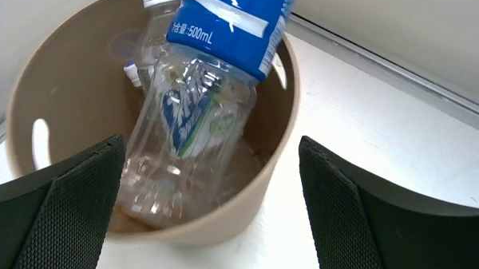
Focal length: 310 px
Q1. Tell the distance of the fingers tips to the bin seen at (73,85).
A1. The distance from the fingertips to the bin seen at (73,85) is 15.6 cm.

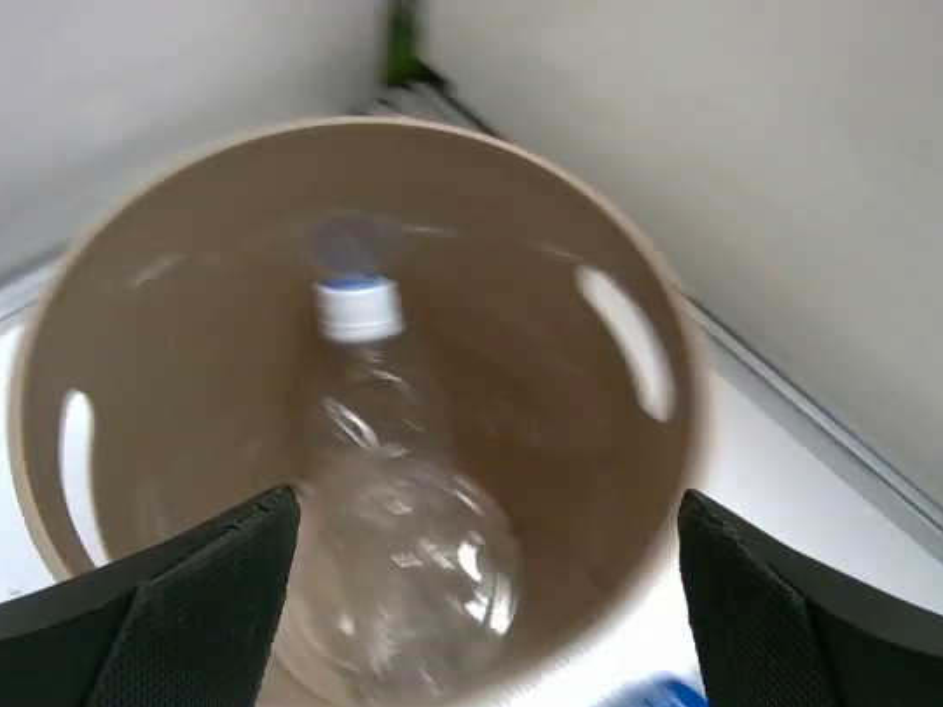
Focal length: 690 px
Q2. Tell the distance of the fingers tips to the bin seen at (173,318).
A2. The distance from the fingertips to the bin seen at (173,318) is 14.5 cm.

